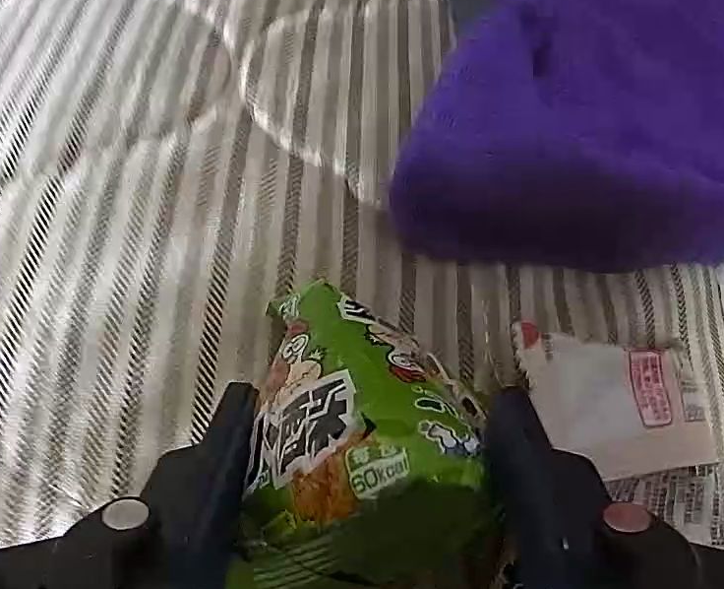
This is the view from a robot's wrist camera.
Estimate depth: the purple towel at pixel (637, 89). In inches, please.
8 in
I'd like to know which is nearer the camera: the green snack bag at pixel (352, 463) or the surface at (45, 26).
the green snack bag at pixel (352, 463)
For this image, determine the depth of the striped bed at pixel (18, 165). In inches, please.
6 in
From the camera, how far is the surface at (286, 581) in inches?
4 in
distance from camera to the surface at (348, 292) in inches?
6 in
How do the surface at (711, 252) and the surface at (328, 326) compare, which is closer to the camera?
the surface at (328, 326)
